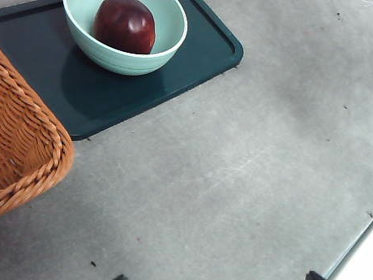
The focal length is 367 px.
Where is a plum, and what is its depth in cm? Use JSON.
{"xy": [124, 25], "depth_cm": 35.4}
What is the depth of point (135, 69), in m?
0.363
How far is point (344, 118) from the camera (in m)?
0.502
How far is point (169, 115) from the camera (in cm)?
40.1
